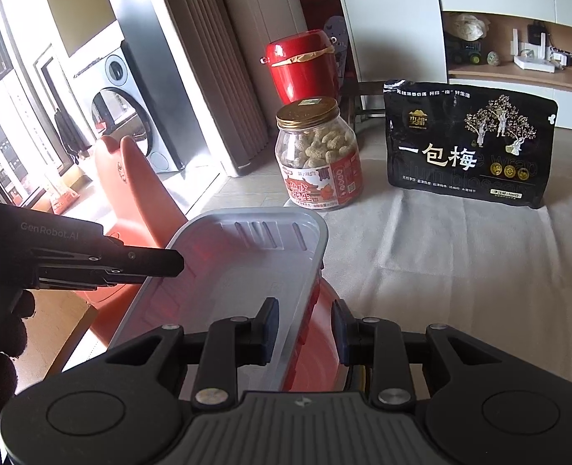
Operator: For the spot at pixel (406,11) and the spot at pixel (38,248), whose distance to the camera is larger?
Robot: the spot at pixel (406,11)
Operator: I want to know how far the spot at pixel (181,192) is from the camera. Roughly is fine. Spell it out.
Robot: one hundred fifty-three centimetres
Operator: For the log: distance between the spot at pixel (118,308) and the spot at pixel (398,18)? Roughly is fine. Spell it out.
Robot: one hundred fifty-two centimetres
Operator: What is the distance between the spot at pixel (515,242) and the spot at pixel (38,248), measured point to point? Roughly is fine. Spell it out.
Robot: forty-six centimetres
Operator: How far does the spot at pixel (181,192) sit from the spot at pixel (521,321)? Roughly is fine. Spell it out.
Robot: one hundred fifty-four centimetres
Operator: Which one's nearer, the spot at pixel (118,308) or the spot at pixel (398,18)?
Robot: the spot at pixel (118,308)
